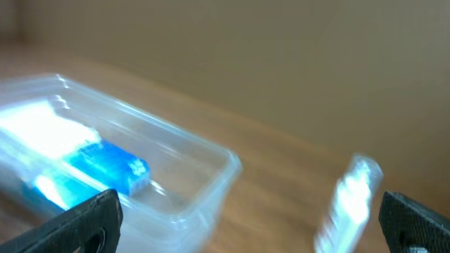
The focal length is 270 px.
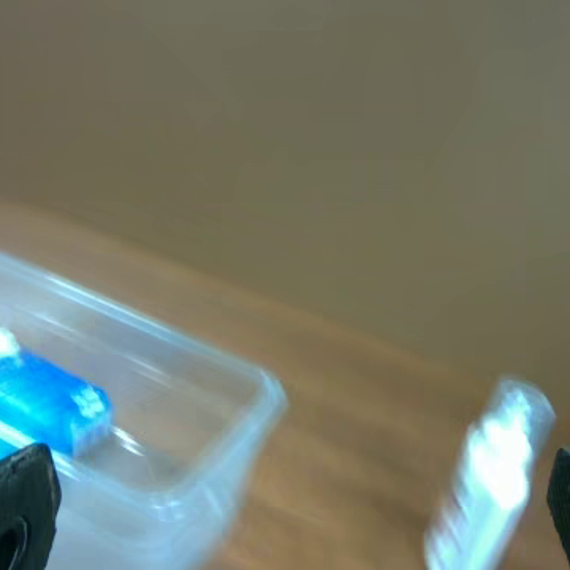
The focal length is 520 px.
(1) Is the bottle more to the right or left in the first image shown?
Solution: right
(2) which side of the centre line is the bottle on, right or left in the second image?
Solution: right
